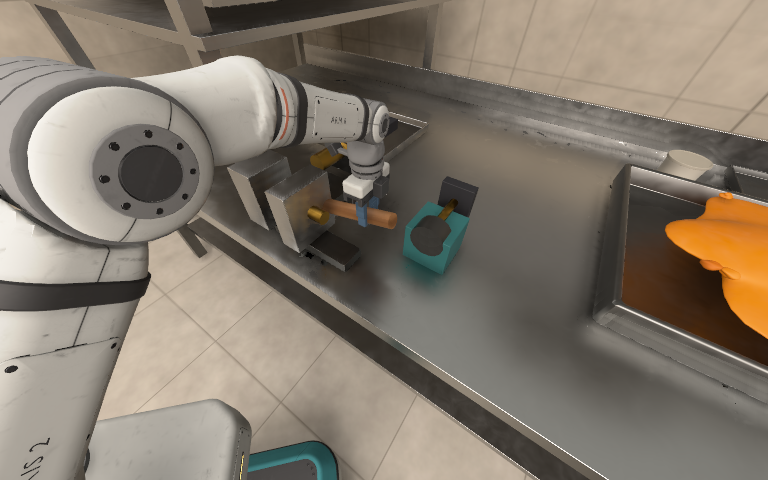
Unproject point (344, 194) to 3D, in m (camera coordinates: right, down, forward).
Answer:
(-0.081, -0.093, 0.549)

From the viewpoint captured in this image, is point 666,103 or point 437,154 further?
point 666,103

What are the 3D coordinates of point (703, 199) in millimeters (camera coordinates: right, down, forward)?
(1044, -132, 879)

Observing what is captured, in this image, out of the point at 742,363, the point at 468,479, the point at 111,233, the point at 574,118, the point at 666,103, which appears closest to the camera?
the point at 111,233

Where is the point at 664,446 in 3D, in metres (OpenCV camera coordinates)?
(0.478, 0.352, 0.459)

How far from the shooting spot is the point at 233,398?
1.237 metres

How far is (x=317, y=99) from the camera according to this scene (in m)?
0.303

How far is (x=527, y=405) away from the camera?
0.496 metres

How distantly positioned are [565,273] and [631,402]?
0.972ft

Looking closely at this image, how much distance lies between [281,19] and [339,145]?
0.609 metres

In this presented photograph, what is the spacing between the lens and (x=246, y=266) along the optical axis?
1.429 m

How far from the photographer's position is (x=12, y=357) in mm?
143

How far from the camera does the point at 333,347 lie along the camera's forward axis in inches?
55.32

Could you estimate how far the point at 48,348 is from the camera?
15.4 cm

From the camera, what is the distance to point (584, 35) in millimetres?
1533

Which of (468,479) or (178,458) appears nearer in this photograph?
(178,458)

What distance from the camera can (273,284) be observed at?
135.6 centimetres

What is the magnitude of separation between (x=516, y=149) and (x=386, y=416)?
1.302 m

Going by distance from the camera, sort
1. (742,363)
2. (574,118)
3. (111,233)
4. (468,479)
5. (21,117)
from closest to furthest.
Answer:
(21,117) → (111,233) → (742,363) → (468,479) → (574,118)

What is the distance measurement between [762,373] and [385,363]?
0.955 metres

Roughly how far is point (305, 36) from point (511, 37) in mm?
1895

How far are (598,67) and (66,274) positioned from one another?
2274 millimetres

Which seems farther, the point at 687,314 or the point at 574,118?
the point at 574,118
